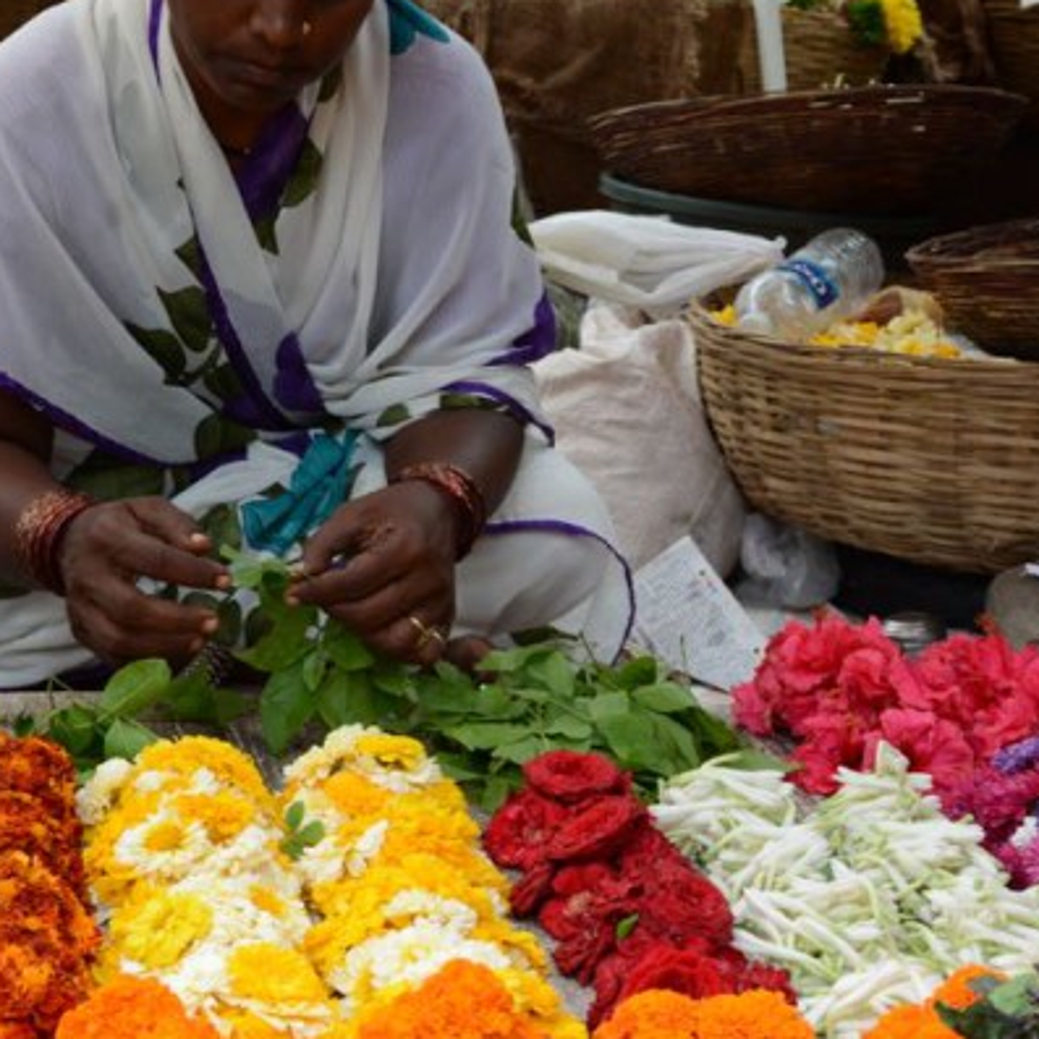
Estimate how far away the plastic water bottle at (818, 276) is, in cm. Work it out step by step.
Opposite edges: (740, 329), (877, 244)
Physical size ~ 29.7 cm
Size in the image = sqrt((877 - 740)**2 + (329 - 244)**2) = 161 px
Focal length ~ 2570 px
Distance = focal length * physical size / size in the image = 2570 * 29.7 / 161 = 474.1 cm
